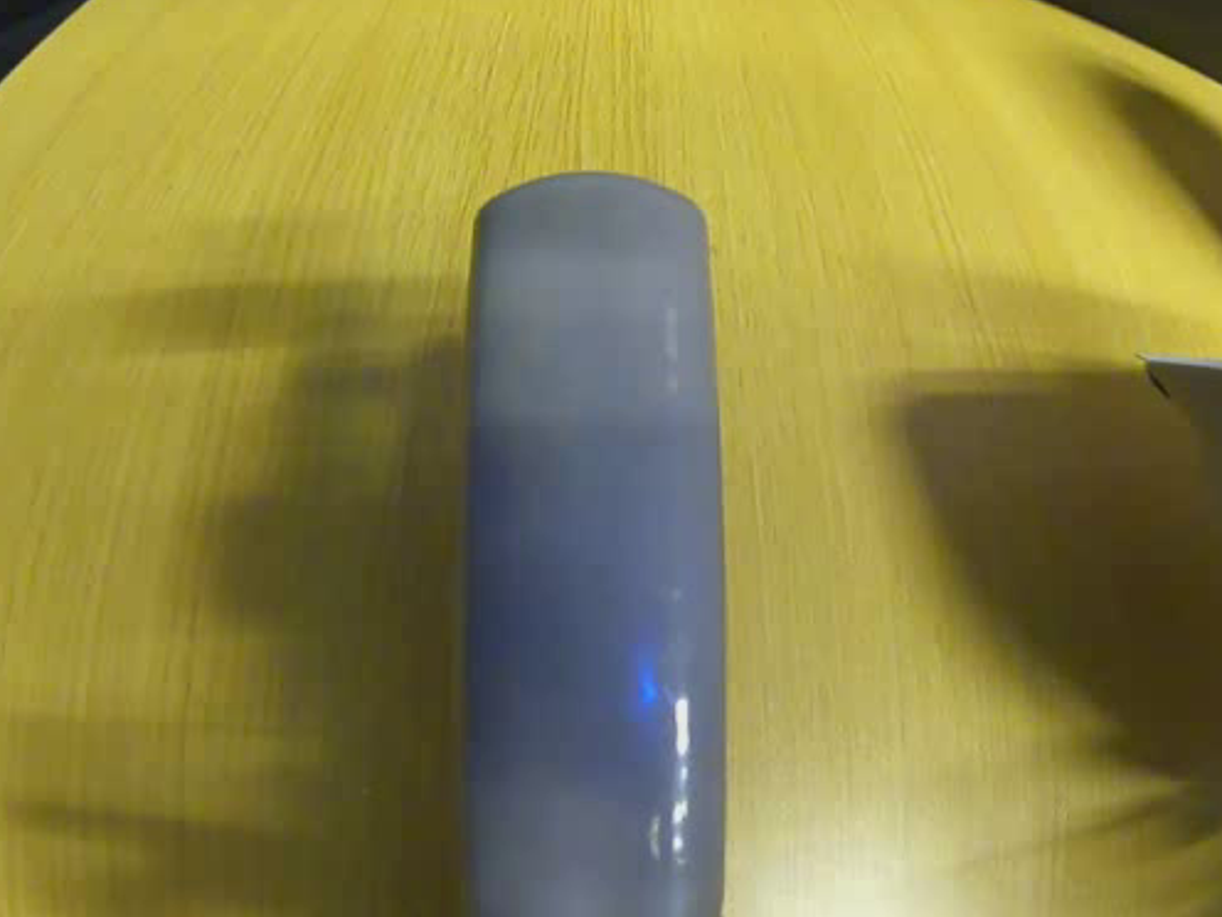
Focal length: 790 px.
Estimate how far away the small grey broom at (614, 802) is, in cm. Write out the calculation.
Actual size ≈ 3.6 cm
Edge pixels: (464, 802), (725, 802)
Apparent size = 725 - 464 = 261 px
Depth = focal length * actual size / apparent size = 790 * 3.6 / 261 = 10.9 cm
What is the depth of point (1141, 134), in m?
0.252
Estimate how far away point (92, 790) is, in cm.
14.3
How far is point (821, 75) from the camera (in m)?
0.231
